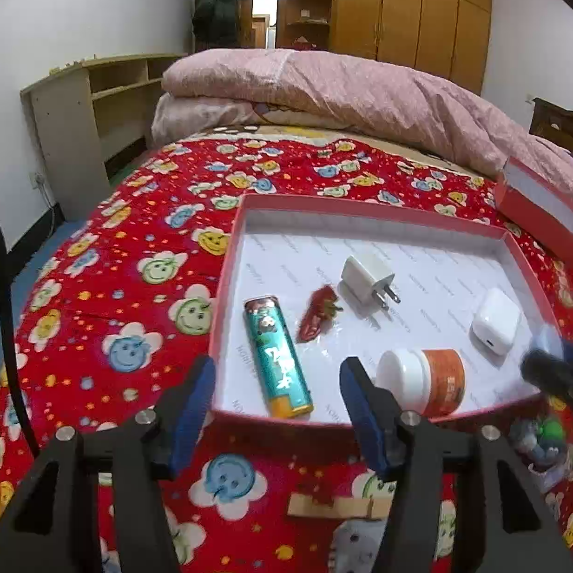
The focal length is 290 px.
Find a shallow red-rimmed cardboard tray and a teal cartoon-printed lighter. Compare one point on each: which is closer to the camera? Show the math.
Shallow red-rimmed cardboard tray: pixel (411, 240), depth ≈ 24.5 cm
Teal cartoon-printed lighter: pixel (279, 356), depth ≈ 16.1 cm
Comparison: 16.1 < 24.5
Closer to the camera: teal cartoon-printed lighter
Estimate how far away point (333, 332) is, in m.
0.184
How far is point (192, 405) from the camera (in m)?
0.087
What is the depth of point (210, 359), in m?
0.111
